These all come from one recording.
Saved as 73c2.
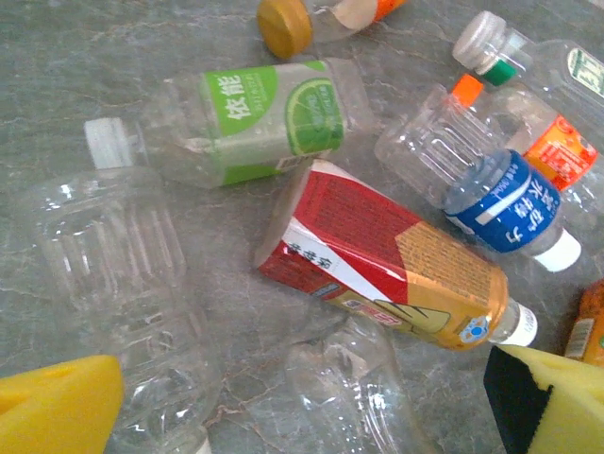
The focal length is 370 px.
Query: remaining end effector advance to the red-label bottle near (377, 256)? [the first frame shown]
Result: 10 centimeters
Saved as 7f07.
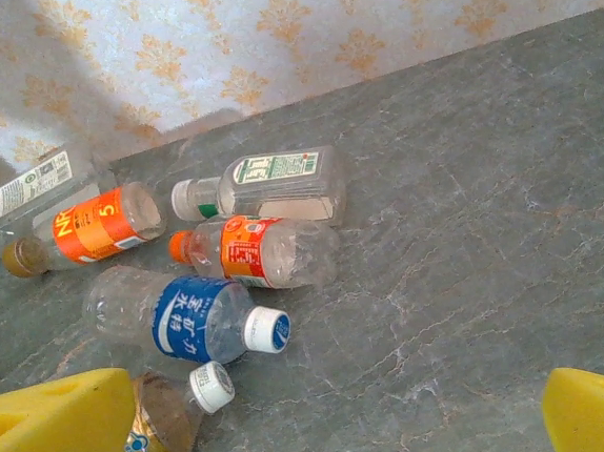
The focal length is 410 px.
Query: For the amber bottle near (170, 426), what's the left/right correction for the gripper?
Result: 10 centimeters left
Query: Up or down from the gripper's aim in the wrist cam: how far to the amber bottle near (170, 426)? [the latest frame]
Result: 15 centimeters down
